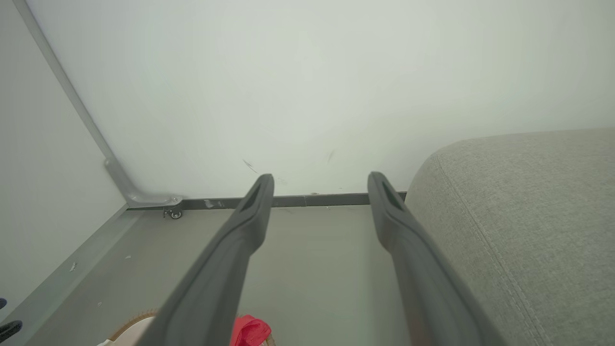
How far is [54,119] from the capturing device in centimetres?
65.8

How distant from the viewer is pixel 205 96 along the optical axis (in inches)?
26.06

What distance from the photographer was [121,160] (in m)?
0.835

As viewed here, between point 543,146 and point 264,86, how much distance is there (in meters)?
0.577

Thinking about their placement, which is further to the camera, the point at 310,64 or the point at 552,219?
the point at 310,64

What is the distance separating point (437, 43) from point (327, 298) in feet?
2.085

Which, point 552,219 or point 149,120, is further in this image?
point 149,120

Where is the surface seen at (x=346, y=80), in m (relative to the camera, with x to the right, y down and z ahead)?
(0.094, -0.278, 0.588)

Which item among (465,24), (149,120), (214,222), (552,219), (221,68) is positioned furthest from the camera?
(214,222)

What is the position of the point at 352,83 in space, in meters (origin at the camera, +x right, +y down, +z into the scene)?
(0.110, -0.272, 0.592)

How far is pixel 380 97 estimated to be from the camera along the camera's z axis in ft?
1.978

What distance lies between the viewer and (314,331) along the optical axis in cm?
52.1

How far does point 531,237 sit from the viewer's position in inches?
8.63

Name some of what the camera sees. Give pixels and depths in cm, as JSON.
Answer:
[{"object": "grey fabric seat", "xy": [529, 216], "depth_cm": 23.3}]

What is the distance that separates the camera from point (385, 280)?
0.593 meters

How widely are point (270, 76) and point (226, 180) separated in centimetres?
39.2

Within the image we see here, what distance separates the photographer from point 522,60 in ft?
1.665

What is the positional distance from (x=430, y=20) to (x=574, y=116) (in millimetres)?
441
